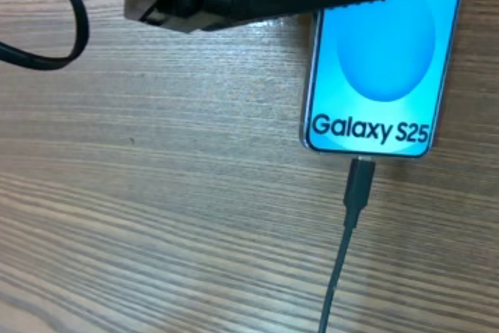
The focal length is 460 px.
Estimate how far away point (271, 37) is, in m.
0.251
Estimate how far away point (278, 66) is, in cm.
25.4
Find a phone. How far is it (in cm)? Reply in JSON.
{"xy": [376, 80], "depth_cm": 20.0}
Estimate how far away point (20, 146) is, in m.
0.354
